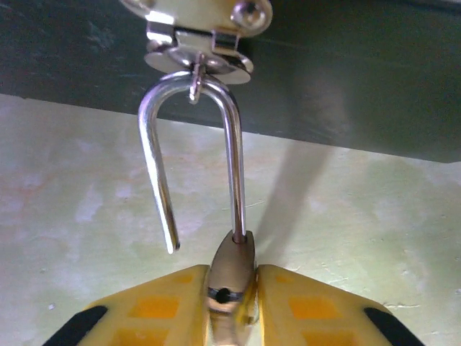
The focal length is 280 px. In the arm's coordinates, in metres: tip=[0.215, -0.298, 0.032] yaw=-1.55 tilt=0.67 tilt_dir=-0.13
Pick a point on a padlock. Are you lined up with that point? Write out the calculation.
Padlock: at (233, 259)
Spot straight below the gripper: (233, 261)
Gap right in the image ≈ -0.002 m
Gap up in the image ≈ 0.002 m
Image right, in the arm's axes = (cos(yaw), sin(yaw)) = (cos(-1.55), sin(-1.55)) = (0.021, -1.000)
Image up, in the arm's axes = (-sin(yaw), cos(yaw)) = (1.000, 0.021)
Move = gap right × image right + gap up × image up = -0.002 × (0.021, -1.000) + 0.002 × (1.000, 0.021) = (0.002, 0.002) m
Target = tip + move = (0.215, -0.298) + (0.002, 0.002) = (0.217, -0.296) m
Distance to move = √(0.002² + 0.002²) = 0.003 m
Lined up (within 0.02 m)? 0.003 < 0.02, so yes
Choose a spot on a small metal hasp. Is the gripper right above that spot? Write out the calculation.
Small metal hasp: at (198, 61)
Spot straight below the gripper: (233, 261)
Gap right in the image ≈ -0.013 m
Gap up in the image ≈ 0.045 m
Image right, in the arm's axes = (cos(yaw), sin(yaw)) = (cos(-1.55), sin(-1.55)) = (0.021, -1.000)
Image up, in the arm's axes = (-sin(yaw), cos(yaw)) = (1.000, 0.021)
Move = gap right × image right + gap up × image up = -0.013 × (0.021, -1.000) + 0.045 × (1.000, 0.021) = (0.045, 0.014) m
Target = tip + move = (0.215, -0.298) + (0.045, 0.014) = (0.260, -0.284) m
Distance to move = √(0.045² + 0.014²) = 0.047 m
Lined up (within 0.02 m)? 0.047 ≥ 0.02, so no
